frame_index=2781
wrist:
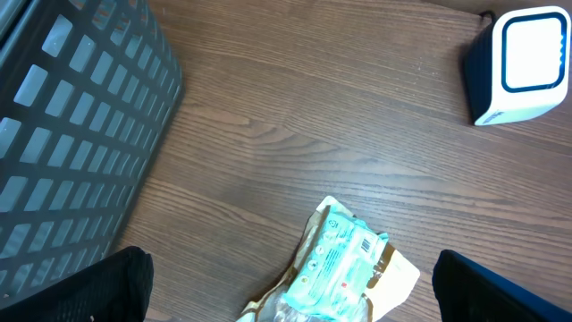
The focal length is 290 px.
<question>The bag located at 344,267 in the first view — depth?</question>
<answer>33.7 cm</answer>
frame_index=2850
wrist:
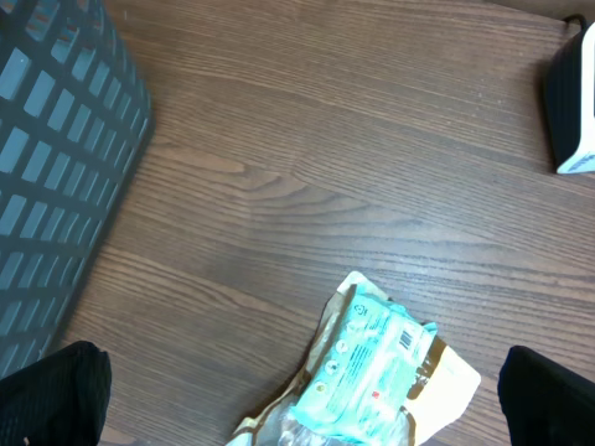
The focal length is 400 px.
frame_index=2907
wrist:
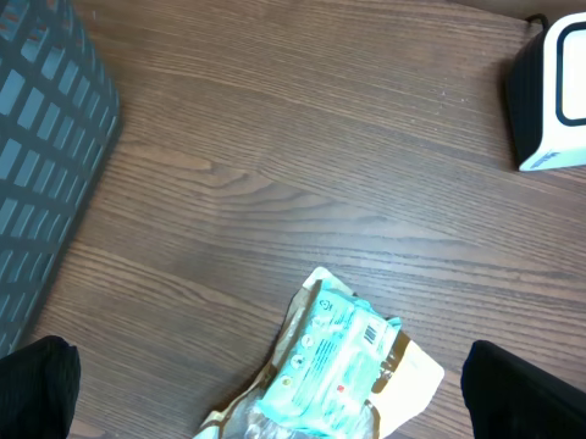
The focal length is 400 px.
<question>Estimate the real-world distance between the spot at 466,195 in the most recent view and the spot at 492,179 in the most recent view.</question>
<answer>3.2 cm</answer>
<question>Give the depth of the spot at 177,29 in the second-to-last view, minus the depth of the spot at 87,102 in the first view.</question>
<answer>21.7 cm</answer>
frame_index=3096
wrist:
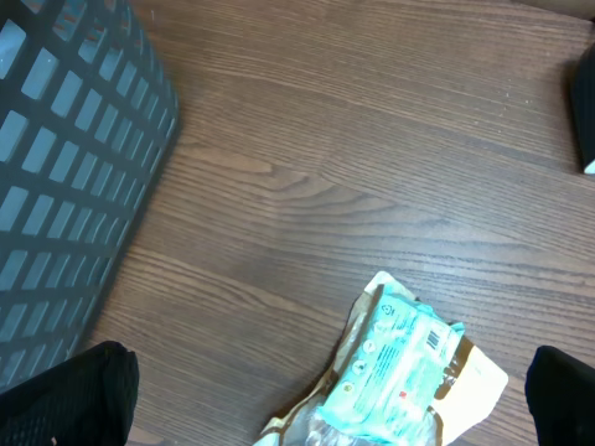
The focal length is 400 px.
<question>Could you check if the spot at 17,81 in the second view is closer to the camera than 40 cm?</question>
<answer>Yes</answer>
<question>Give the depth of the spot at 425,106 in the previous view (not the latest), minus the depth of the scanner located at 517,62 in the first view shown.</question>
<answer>9.1 cm</answer>
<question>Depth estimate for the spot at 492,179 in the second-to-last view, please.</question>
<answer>42.0 cm</answer>
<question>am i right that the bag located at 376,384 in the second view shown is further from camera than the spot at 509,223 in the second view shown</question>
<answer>No</answer>
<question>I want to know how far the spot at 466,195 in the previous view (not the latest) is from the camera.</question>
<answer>41.6 cm</answer>
